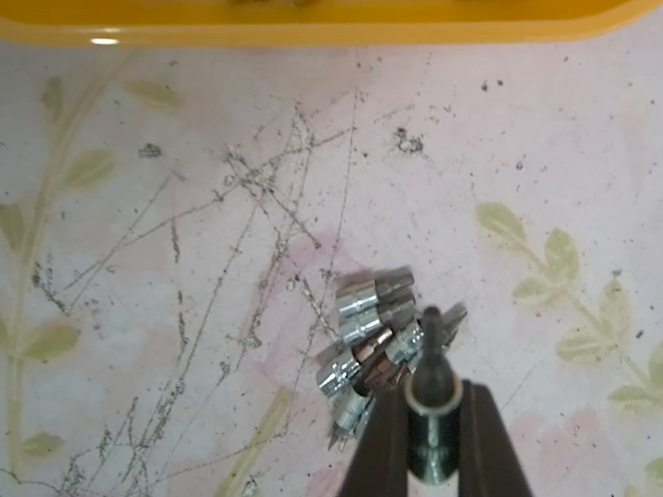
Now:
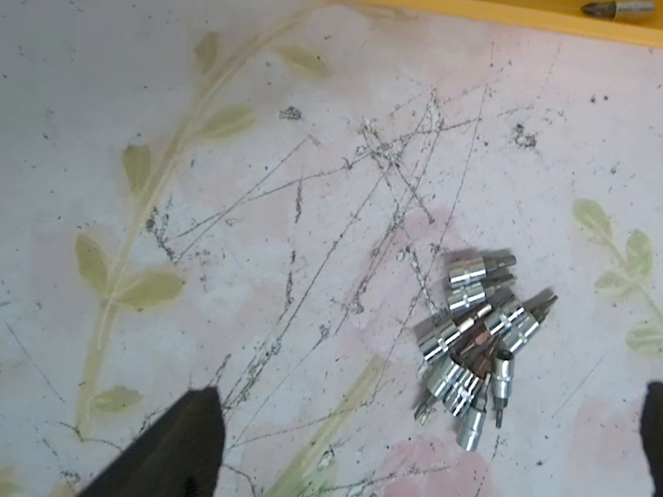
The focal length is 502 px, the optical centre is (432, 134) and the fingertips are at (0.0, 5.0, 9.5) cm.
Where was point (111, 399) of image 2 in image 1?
[37, 445]
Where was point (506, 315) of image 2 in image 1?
[407, 340]
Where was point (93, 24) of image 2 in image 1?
out of view
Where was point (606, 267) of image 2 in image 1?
[524, 274]
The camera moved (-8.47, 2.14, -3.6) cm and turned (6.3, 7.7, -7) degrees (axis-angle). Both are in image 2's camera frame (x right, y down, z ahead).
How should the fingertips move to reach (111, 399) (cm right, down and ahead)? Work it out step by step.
Same point in image 1: (37, 445)
Lens distortion: small
With the camera's turn undone = (37, 445) rotated by (-6.3, -7.7, 7) degrees = (-176, 511)
Parallax in x = -176 - 111 = -287 px
Pixels from centre = -176 - 432 = -608 px
Depth = (focal length * move right - pixels from centre * move ahead) / parallax = (502 * (-8.47) - (-608) * (-3.6)) / (-287) = (-4251.94 - 2188.8) / (-287) = -6440.74 / (-287) = 22.4 cm
Right of the camera ~ -14.3 cm
Down from the camera ~ 11.1 cm
Offset = (right, down, depth) - fingertips = (-14.3, 11.1, 22.4) - (0.0, 5.0, 9.5) = (-14.3, 6.1, 12.9) cm
Would closing now pinch that exact spot? no
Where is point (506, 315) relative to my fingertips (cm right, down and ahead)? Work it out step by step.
Same point in image 1: (407, 340)
Lens distortion: small
With the camera's turn undone = (407, 340) rotated by (-6.3, -7.7, 7) degrees = (305, 403)
Parallax in x = 305 - 506 = -201 px
Pixels from centre = 305 - 432 = -127 px
Depth = (focal length * move right - pixels from centre * move ahead) / parallax = (502 * (-8.47) - (-127) * (-3.6)) / (-201) = (-4251.94 - 457.2) / (-201) = -4709.14 / (-201) = 23.4 cm
Right of the camera ~ 3.5 cm
Down from the camera ~ 7.9 cm
Offset = (right, down, depth) - fingertips = (3.5, 7.9, 23.4) - (0.0, 5.0, 9.5) = (3.5, 2.9, 13.9) cm
Would closing now pinch that exact spot? no
